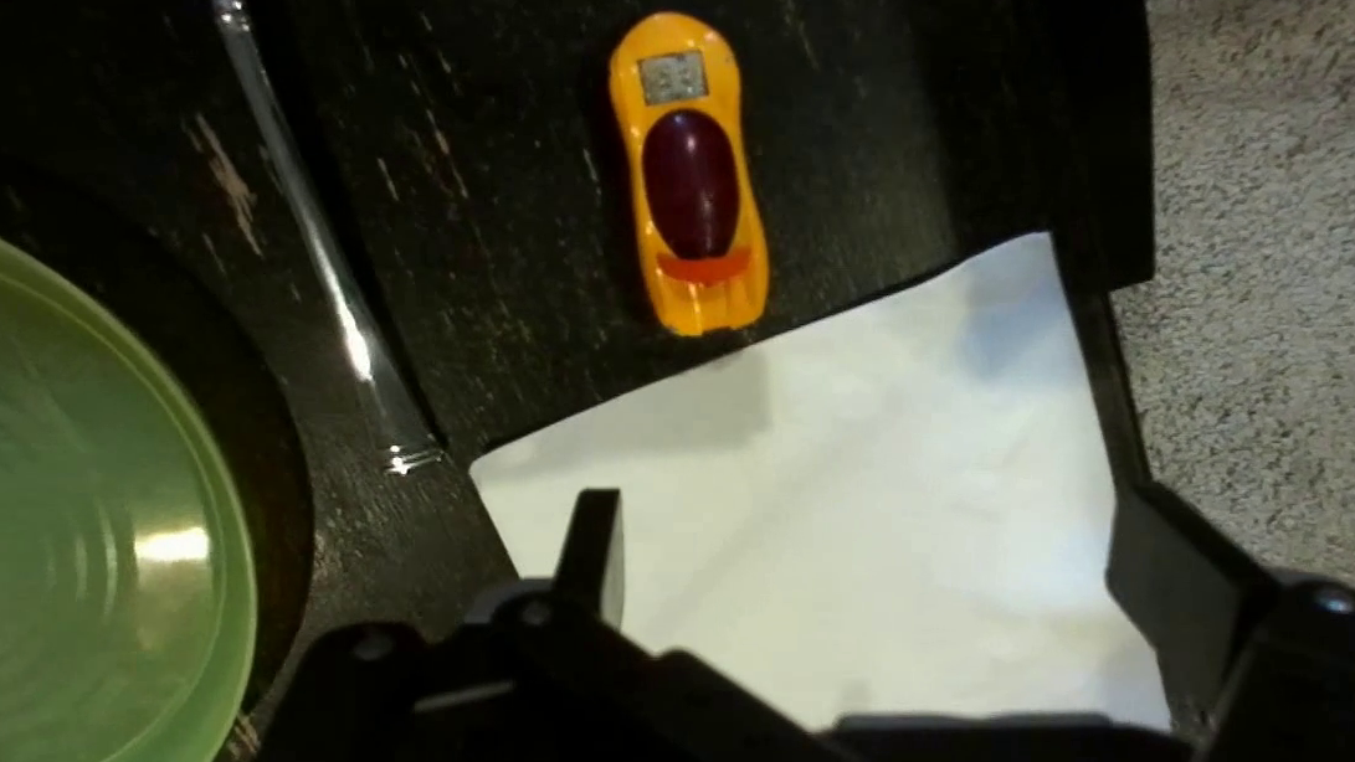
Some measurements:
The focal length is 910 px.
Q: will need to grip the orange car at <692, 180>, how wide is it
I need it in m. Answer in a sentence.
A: The width across the orange car at <692, 180> works out to 0.027 m.
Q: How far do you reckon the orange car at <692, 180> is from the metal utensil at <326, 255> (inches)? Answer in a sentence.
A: The actual distance between the orange car at <692, 180> and the metal utensil at <326, 255> is close to 3.6 in.
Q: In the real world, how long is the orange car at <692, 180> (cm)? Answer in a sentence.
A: The true length of the orange car at <692, 180>, not its pixel size, is 7.3 cm.
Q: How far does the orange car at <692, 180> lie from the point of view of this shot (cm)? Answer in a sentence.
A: Seen from the camera, the orange car at <692, 180> lies at a depth of 20.8 cm.
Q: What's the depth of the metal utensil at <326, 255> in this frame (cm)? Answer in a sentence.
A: The distance between the lens and the metal utensil at <326, 255> is 22.2 cm.
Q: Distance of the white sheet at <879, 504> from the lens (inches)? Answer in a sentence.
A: The camera sees the white sheet at <879, 504> at a depth of 10.0 in.
